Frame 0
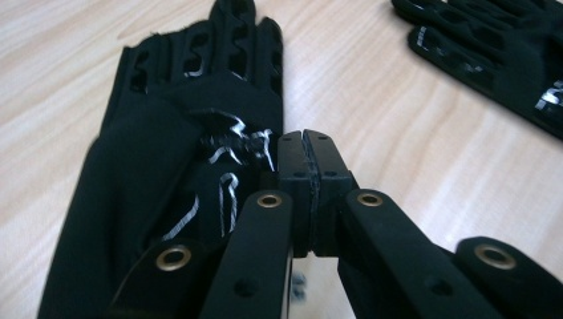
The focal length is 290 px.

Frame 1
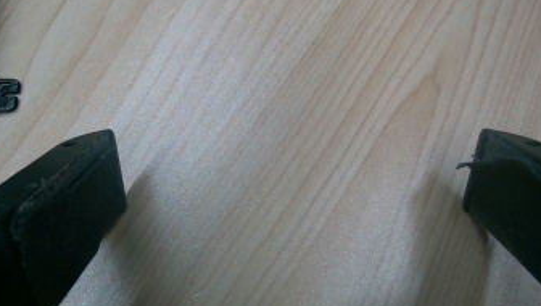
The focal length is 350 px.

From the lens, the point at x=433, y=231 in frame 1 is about 93 millimetres away.
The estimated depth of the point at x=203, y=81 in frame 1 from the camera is 110 millimetres.
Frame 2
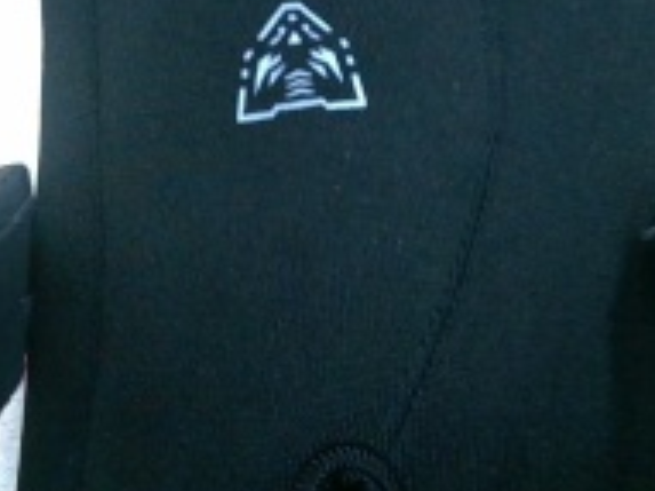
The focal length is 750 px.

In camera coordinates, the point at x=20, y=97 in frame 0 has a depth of 168 millimetres.
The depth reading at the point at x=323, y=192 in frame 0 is 84 millimetres.
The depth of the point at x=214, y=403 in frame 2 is 89 millimetres.
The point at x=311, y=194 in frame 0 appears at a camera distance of 86 millimetres.
